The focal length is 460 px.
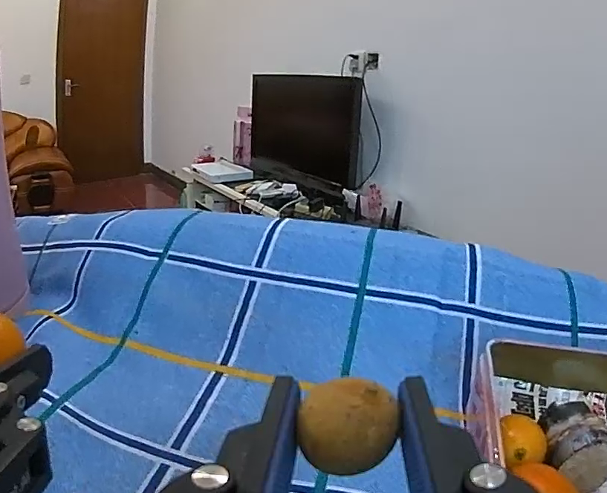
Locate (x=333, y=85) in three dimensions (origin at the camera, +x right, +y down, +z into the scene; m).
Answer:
(0.113, -0.648, 1.743)

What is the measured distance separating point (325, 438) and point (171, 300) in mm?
247

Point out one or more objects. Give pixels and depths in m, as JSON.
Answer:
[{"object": "brownish-yellow fruit", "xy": [348, 426], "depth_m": 0.099}]

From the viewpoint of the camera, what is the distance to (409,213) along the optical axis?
1718 mm

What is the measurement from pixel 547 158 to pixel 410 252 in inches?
44.28

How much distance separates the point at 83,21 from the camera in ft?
11.86

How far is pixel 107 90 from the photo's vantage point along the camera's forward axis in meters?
3.99

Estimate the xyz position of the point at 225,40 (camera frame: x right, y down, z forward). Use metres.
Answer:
(-0.535, -1.365, 2.775)

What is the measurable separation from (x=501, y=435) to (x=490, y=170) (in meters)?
1.35

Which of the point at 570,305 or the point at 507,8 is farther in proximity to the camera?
the point at 507,8

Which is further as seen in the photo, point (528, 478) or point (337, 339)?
point (337, 339)

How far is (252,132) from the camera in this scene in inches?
90.24

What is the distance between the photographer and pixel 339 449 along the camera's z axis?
9.9cm

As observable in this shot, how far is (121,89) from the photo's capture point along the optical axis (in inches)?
160.45

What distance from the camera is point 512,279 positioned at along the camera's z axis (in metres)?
0.30

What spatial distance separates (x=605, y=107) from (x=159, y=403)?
1292 mm

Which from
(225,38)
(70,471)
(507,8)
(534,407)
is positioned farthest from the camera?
(225,38)

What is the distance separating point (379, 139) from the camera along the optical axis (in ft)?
5.86
